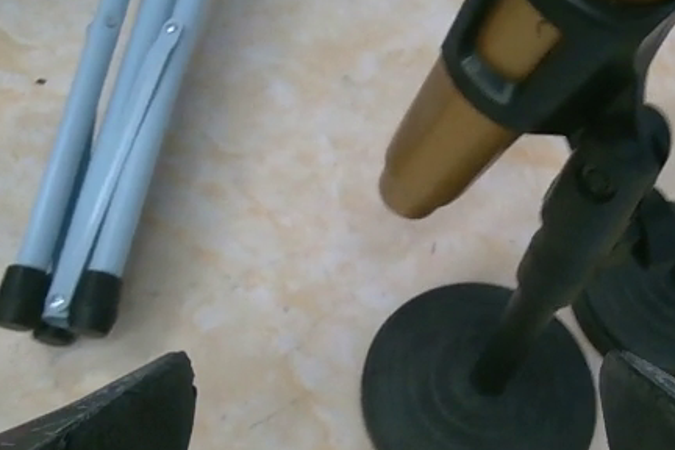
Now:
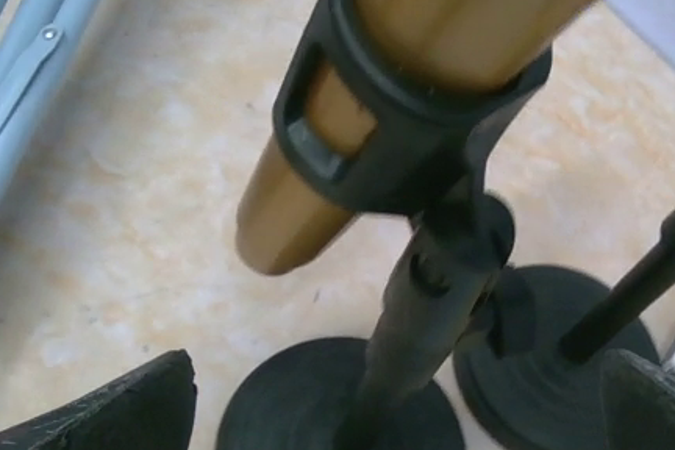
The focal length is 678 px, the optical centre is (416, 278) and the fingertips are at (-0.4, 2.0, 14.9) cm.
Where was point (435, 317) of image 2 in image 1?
[598, 225]
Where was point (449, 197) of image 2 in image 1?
[612, 109]
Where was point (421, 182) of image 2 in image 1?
[588, 94]
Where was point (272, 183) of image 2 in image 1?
[432, 120]
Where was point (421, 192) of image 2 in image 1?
[579, 113]
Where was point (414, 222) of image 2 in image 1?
[574, 140]
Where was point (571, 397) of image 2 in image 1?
out of view
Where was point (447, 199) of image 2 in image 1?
[610, 111]
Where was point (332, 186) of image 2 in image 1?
[504, 109]
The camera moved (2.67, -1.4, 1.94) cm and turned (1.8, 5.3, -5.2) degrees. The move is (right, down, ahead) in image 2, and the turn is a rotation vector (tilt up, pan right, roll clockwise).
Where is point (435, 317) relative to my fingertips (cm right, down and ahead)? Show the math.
Same point in image 1: (598, 225)
Lens distortion: small
Without the rotation = (598, 225) rotated by (-1.8, -5.3, 5.2) degrees = (535, 261)
Shift in x = 535 − 435 = 100 px
Pixels from centre = 535 − 416 = 119 px
Depth = (focal length × move right − pixels from centre × move ahead) ÷ shift = (678 × 2.67 − 119 × 1.94) ÷ 100 = (1810.26 − 230.86) ÷ 100 = 1579.4 ÷ 100 = 15.8 cm
Right of the camera = (x − centre x) × depth ÷ focal length = (435 − 416) × 15.8 ÷ 678 = 0.4 cm
Down from the camera = (y − centre y) × depth ÷ focal length = (317 − 278) × 15.8 ÷ 678 = 0.9 cm
From the fingertips = (right, down, depth) − fingertips = (0.4, 0.9, 15.8) − (-0.4, 2.0, 14.9) = (0.8, -1.1, 0.9) cm
If I closed now, would that point be between the fingertips? maybe
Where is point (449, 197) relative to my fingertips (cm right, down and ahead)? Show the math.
Same point in image 1: (612, 109)
Lens distortion: small
Without the rotation = (612, 109) rotated by (-1.8, -5.3, 5.2) degrees = (558, 150)
Shift in x = 558 − 449 = 109 px
Pixels from centre = 558 − 416 = 142 px
Depth = (focal length × move right − pixels from centre × move ahead) ÷ shift = (678 × 2.67 − 142 × 1.94) ÷ 109 = (1810.26 − 275.48) ÷ 109 = 1534.78 ÷ 109 = 14.1 cm
Right of the camera = (x − centre x) × depth ÷ focal length = (449 − 416) × 14.1 ÷ 678 = 0.7 cm
Down from the camera = (y − centre y) × depth ÷ focal length = (197 − 278) × 14.1 ÷ 678 = -1.7 cm
From the fingertips = (right, down, depth) − fingertips = (0.7, -1.7, 14.1) − (-0.4, 2.0, 14.9) = (1.1, -3.7, -0.8) cm
If I closed now, would that point be between the fingertips? no
